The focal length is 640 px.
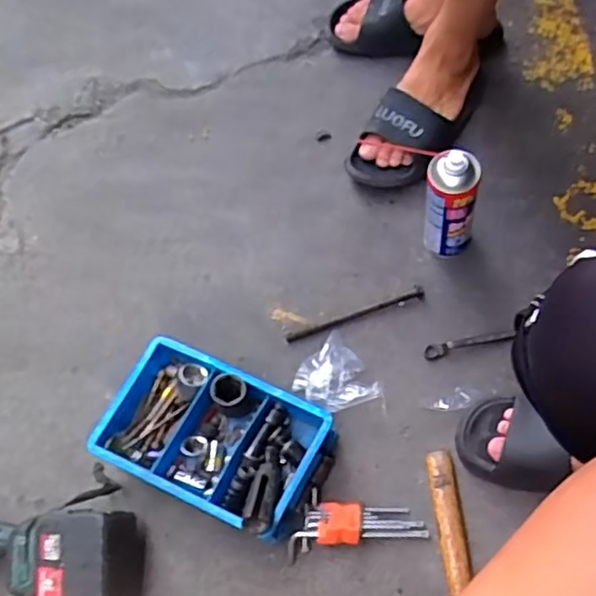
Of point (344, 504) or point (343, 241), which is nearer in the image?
point (344, 504)

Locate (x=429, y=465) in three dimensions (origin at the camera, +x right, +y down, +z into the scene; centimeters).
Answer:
(16.6, 21.1, 77.1)

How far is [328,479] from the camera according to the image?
0.781 m

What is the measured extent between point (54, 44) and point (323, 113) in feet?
1.571

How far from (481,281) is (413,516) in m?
0.335

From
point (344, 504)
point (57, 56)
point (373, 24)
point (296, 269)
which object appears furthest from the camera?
point (57, 56)

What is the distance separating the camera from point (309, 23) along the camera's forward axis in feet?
3.638

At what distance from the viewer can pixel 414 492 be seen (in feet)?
2.528

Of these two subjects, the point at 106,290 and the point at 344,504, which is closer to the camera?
the point at 344,504

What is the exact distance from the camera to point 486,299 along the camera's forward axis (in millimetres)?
861

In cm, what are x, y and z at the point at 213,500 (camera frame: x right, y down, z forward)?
(-10.0, 24.7, 76.9)

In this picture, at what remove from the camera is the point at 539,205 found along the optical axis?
905 mm

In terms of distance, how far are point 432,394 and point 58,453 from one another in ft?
1.630

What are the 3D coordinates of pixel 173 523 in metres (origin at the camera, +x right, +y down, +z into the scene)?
(-0.154, 0.285, 0.798)

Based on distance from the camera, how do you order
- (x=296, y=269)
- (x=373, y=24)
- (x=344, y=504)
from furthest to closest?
(x=373, y=24), (x=296, y=269), (x=344, y=504)

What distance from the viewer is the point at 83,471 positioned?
2.803 ft

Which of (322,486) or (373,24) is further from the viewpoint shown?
(373,24)

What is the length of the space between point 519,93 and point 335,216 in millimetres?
334

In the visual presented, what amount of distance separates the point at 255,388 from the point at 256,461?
90mm

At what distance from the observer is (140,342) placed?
3.011ft

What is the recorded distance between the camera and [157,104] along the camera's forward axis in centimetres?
108.3

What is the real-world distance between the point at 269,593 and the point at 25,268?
1.898ft

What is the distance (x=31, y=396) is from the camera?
0.911 m
